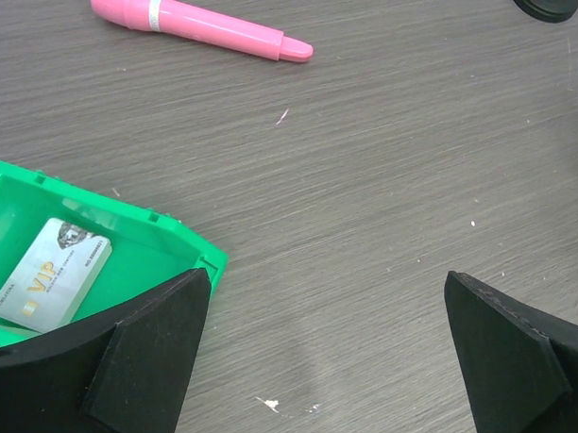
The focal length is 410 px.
| fingertips → the green tray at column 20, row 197 | 30.4 cm. |
| L/R of the pale whitish printed credit card w.r.t. gripper | Left. |
| jaw tips to the pale whitish printed credit card forward along the approach axis | 8.8 cm. |
